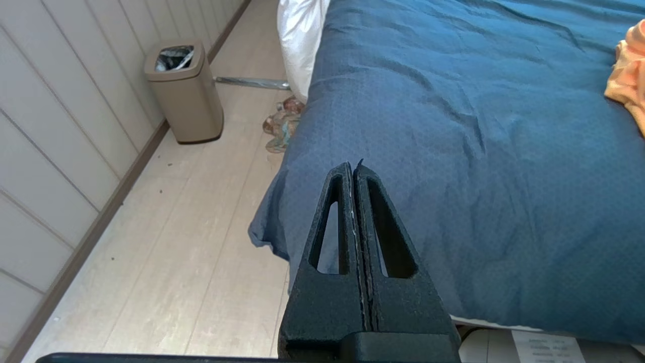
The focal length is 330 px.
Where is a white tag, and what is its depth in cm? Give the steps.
Location: (542, 348)
Endpoints: (516, 346), (579, 346)
Size in pixels = 579 - 516 = 63 px
Actual size ~ 10.5 cm
Depth = focal length * actual size / size in pixels = 330 * 10.5 / 63 = 55.0 cm
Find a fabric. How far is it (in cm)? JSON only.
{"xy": [457, 87], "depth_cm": 42.2}
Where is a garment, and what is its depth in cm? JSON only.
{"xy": [626, 83], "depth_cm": 39.3}
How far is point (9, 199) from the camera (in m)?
0.779
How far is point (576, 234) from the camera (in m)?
0.351
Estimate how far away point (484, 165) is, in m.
0.360
